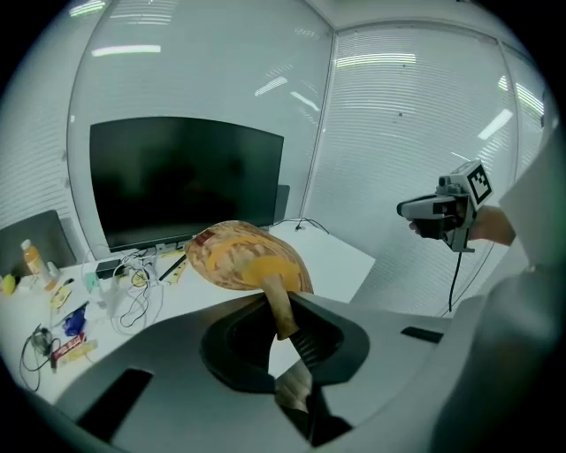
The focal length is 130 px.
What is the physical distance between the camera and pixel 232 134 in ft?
1.13

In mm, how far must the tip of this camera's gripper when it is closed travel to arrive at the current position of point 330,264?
506

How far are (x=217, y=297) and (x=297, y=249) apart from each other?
410mm

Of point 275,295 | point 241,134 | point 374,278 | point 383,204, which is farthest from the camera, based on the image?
point 374,278

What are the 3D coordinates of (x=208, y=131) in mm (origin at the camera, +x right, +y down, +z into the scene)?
(-209, -269, 299)

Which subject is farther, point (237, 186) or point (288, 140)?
point (288, 140)

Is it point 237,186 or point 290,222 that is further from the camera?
point 290,222

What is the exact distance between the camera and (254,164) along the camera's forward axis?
42.9 centimetres

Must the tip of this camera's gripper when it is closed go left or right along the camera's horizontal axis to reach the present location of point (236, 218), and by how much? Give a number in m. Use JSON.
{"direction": "left", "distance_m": 0.176}

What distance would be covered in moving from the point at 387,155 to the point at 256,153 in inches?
27.44

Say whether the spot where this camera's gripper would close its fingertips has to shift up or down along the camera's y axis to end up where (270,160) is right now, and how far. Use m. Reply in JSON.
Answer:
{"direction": "up", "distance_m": 0.298}

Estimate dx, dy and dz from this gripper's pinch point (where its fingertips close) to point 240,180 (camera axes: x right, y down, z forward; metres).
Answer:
(-0.148, -0.209, 0.316)

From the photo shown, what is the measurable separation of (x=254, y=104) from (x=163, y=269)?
0.77 m

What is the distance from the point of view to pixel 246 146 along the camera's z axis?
0.39 meters

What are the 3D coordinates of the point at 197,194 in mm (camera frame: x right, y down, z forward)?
(-255, -99, 356)

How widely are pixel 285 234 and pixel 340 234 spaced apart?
397 mm

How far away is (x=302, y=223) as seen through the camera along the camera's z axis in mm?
952

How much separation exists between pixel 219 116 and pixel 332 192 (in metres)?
0.77

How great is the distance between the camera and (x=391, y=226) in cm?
62.5

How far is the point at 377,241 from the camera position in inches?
27.38

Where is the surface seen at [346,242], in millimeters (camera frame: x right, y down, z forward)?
(429, 107, 847)

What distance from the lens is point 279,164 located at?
1.606ft

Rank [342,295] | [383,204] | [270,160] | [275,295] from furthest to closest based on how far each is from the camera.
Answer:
[383,204] > [270,160] > [342,295] > [275,295]

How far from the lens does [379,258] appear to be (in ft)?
2.27

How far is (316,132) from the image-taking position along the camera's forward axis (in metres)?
0.80

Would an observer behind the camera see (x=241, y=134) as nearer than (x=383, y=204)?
Yes

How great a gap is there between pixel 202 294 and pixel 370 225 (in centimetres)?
87.6
